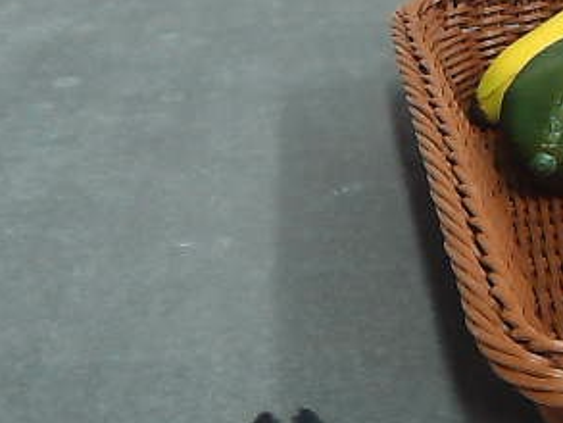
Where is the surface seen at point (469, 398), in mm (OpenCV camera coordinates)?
(62, 62, 285)

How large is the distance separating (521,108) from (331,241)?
94 millimetres

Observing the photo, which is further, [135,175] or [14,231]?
[135,175]

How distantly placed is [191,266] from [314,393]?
92 mm

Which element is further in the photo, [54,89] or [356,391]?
[54,89]

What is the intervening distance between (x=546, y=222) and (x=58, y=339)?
0.641 feet

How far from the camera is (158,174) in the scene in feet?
1.401

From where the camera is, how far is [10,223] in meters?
0.397

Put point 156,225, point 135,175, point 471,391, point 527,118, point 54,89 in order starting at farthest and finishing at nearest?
point 54,89 → point 135,175 → point 156,225 → point 527,118 → point 471,391

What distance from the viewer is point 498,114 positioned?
0.399 metres

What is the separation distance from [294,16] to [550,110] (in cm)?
30.6

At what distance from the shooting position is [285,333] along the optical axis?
0.320m

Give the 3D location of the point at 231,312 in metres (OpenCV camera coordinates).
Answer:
(-0.019, 0.039, 0.332)

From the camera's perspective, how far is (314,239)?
14.56 inches

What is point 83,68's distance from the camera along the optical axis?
0.558 meters

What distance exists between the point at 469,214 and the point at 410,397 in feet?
0.214

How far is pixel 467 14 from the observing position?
1.457 feet

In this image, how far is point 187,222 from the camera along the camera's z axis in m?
0.389

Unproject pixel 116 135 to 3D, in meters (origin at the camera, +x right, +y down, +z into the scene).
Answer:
(-0.088, -0.041, 0.468)

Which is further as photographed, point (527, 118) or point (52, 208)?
point (52, 208)

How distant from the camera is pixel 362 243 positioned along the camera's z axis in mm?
364

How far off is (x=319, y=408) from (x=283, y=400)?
0.043 ft

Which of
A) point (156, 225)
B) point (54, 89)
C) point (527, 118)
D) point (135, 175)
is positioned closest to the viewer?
point (527, 118)
